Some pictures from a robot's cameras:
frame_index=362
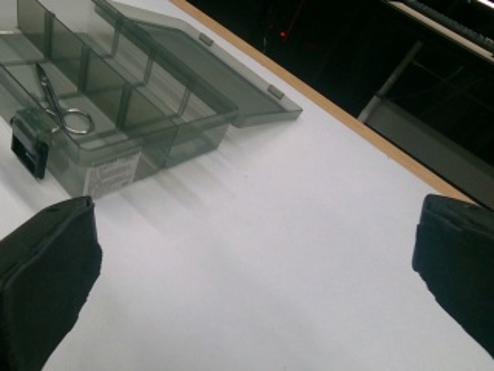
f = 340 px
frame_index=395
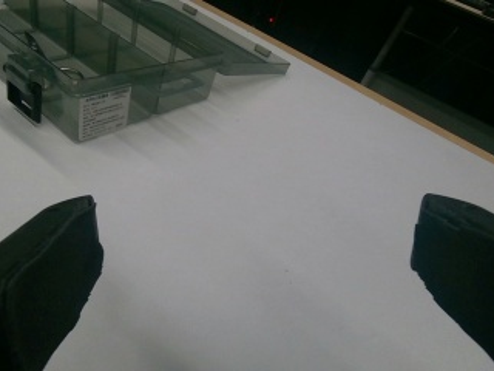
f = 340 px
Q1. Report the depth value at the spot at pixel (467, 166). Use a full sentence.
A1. The estimated depth of the spot at pixel (467, 166) from the camera is 36.2 centimeters.

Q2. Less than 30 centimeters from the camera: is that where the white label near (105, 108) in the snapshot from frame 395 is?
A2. Yes

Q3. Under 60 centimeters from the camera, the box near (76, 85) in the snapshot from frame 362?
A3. Yes

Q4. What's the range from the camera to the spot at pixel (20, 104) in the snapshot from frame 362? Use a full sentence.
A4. The camera is separated from the spot at pixel (20, 104) in the snapshot from frame 362 by 17.3 centimeters.

